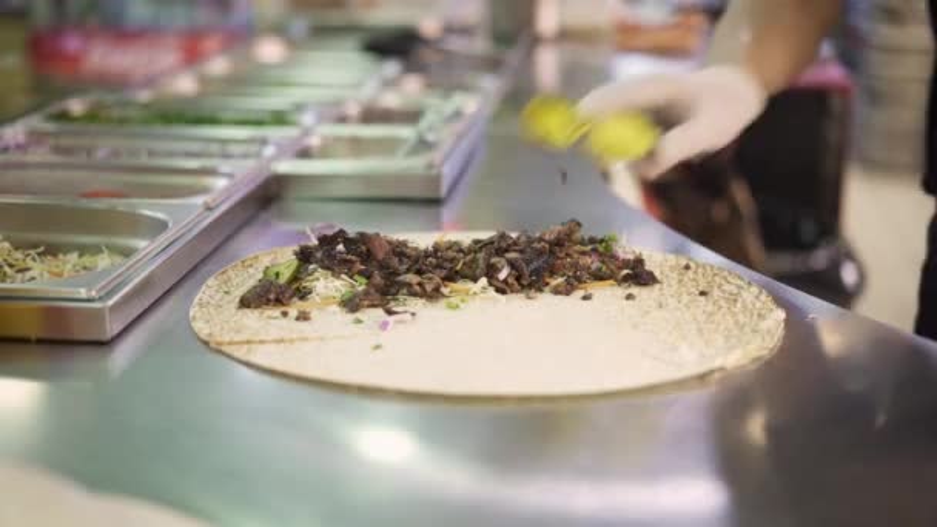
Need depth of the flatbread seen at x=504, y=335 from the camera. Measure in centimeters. 97.0 cm
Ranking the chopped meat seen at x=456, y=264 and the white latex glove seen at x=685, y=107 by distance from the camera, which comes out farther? The white latex glove
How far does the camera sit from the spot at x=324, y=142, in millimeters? 1360 mm
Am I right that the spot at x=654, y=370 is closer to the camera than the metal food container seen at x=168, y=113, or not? Yep
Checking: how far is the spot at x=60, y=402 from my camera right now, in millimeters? 899 mm
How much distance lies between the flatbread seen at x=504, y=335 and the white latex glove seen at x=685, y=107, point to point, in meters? 0.339 m
